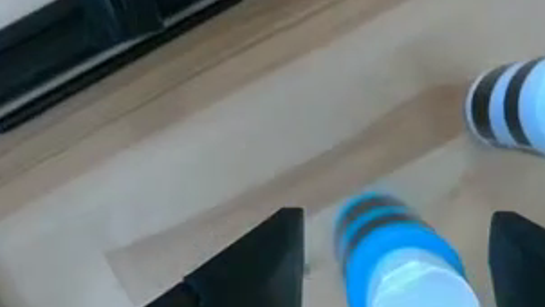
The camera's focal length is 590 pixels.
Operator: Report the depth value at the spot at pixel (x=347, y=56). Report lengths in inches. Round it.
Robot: 9 in
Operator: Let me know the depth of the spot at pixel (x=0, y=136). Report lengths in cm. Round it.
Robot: 24 cm
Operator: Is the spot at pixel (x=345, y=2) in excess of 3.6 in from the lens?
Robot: Yes
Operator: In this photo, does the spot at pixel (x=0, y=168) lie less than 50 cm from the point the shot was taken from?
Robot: Yes
